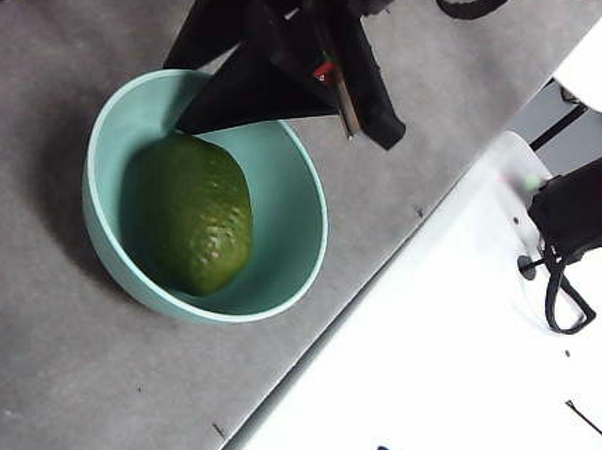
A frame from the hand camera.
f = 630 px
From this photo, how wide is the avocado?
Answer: 2.5 inches.
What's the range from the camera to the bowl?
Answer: 11.1 inches.
